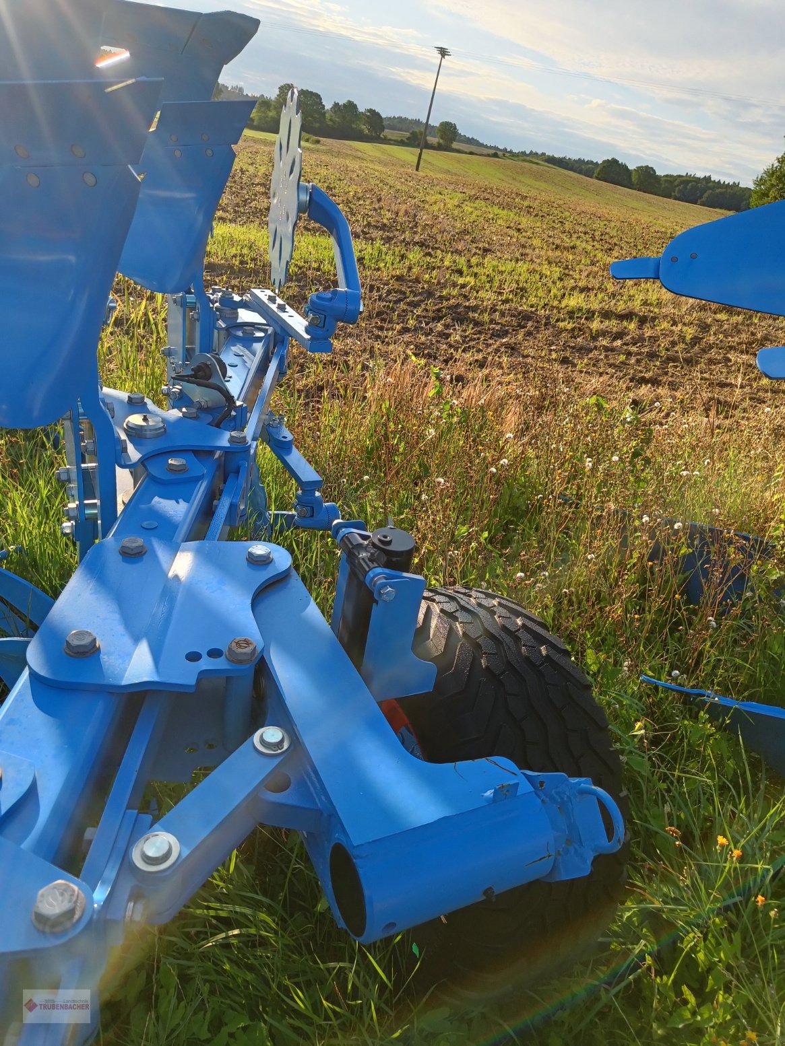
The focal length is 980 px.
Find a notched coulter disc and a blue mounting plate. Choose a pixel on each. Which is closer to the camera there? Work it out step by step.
Notched coulter disc: at (286, 190), depth ≈ 247.4 cm
Blue mounting plate: at (155, 615), depth ≈ 154.4 cm
Depths: 154.4 < 247.4
Answer: blue mounting plate
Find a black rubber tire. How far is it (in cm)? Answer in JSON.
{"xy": [537, 736], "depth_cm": 178.5}
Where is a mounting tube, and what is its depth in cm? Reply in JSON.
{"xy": [423, 864], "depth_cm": 129.3}
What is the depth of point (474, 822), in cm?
133.3
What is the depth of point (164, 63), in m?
2.314
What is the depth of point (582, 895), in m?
1.675
